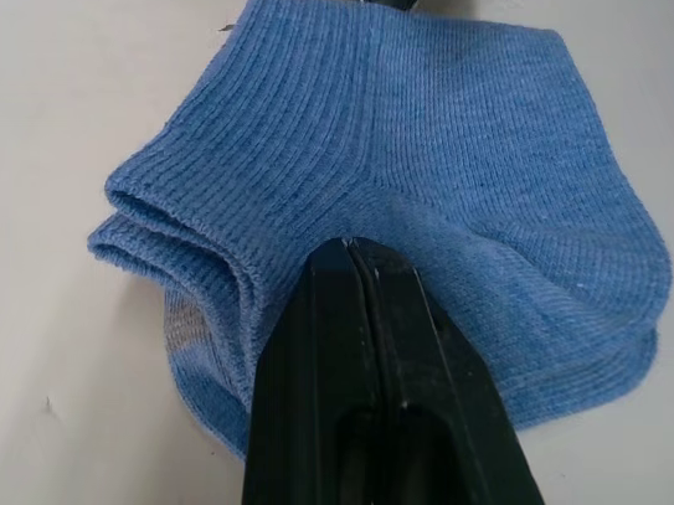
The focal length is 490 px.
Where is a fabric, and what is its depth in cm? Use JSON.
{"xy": [442, 139], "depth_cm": 11.4}
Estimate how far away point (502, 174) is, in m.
0.110
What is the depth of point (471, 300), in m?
0.087
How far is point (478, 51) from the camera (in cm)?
12.5
